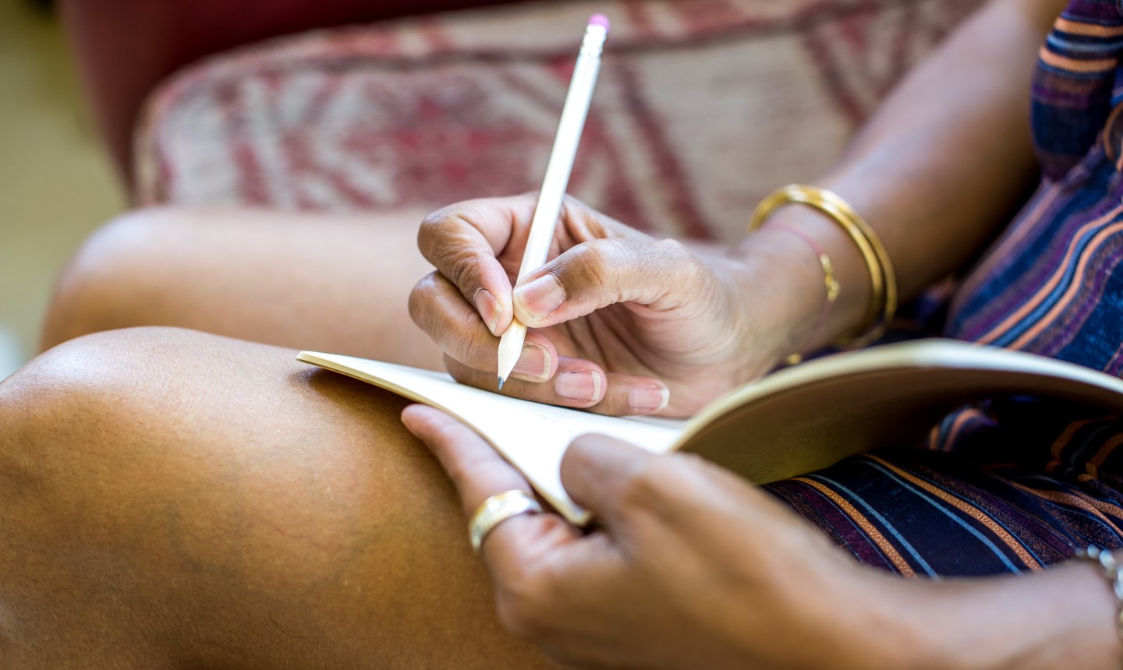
> What's the overall length of the ring on finger at pixel x=499, y=513? Reply in plain English.
Roughly 2.0 centimetres at its longest.
> Jaw opening for the pencil at pixel x=556, y=178? Reply in plain English.
The pencil at pixel x=556, y=178: about 0.7 centimetres.
> Hey, which is nearer the camera, the pencil at pixel x=556, y=178 or the gold bangle bracelet at pixel x=859, y=239? Reply in plain English.
Closer: the pencil
